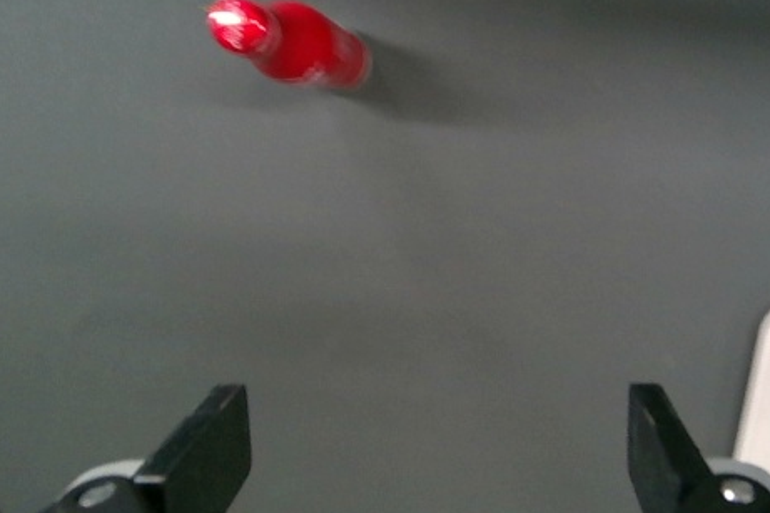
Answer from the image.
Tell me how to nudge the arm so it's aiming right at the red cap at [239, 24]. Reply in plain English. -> It needs 11.5 centimetres left and 10.9 centimetres up.
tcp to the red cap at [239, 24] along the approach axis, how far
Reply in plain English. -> 20.2 centimetres from the fingertips.
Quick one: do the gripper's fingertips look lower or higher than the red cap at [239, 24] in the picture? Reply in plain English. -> The gripper's fingertips are lower in the picture.
